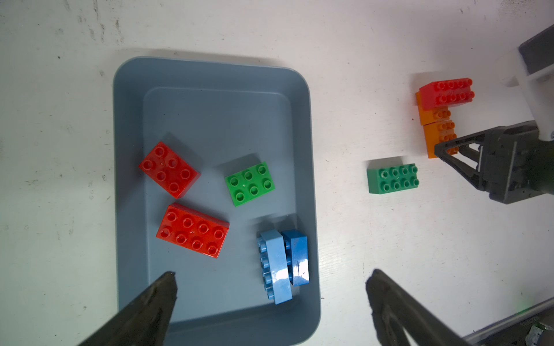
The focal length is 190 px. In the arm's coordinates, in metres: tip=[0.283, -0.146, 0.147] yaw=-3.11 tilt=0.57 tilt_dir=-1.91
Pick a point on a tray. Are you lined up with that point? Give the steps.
Tray: pixel (209, 75)
Where the gripper would land: (248, 223)
Error right in the picture ≈ -0.043 m
Error up in the picture ≈ 0.150 m
Picture right, in the arm's axes = (cos(yaw), sin(yaw)) = (cos(-3.11), sin(-3.11)) = (-1.000, -0.032)
Picture up, in the arm's axes = (-sin(yaw), cos(yaw)) = (0.032, -1.000)
Move = error right * picture right + error up * picture up = -0.043 * (-1.000, -0.032) + 0.150 * (0.032, -1.000) = (0.048, -0.149) m
Goal = tip + move = (0.283, -0.146) + (0.048, -0.149) = (0.331, -0.295) m
Distance to move = sqrt(0.048^2 + (-0.149)^2) = 0.157 m
Lined up (within 0.02 m)? 0.157 >= 0.02, so no
